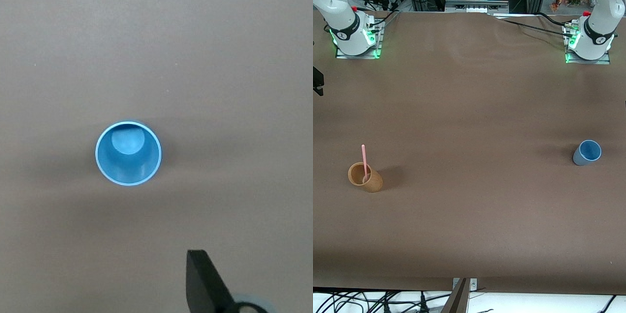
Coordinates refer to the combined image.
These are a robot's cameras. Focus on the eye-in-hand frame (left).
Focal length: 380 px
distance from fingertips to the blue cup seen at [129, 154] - 38.7cm.
